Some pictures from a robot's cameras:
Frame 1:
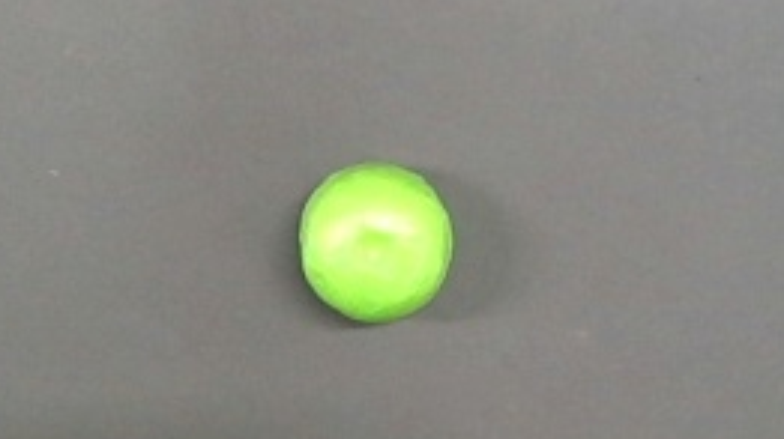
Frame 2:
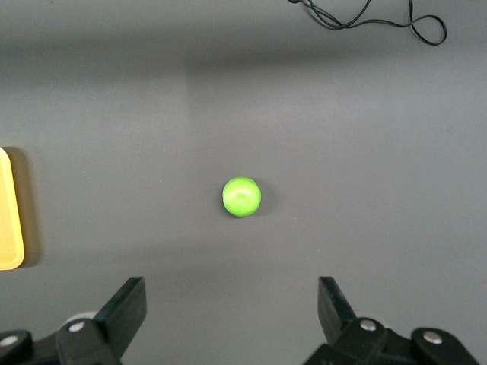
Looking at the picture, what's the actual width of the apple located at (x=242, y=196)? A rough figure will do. 74 mm.
